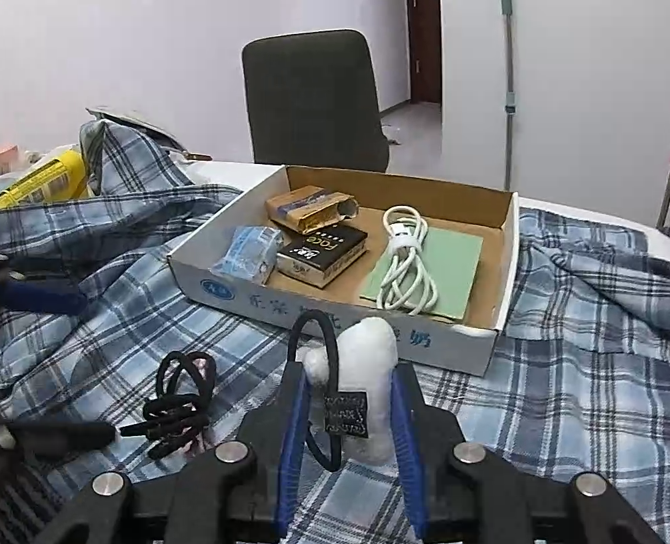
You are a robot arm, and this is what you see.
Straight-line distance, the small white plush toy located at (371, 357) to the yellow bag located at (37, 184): 0.381 metres.
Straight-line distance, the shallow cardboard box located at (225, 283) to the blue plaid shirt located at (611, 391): 0.265 metres.
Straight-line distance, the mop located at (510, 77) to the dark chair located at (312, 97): 0.653 metres.
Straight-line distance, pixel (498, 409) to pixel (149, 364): 0.228 metres.
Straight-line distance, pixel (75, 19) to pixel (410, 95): 3.506 metres.
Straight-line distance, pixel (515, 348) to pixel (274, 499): 0.220 metres.
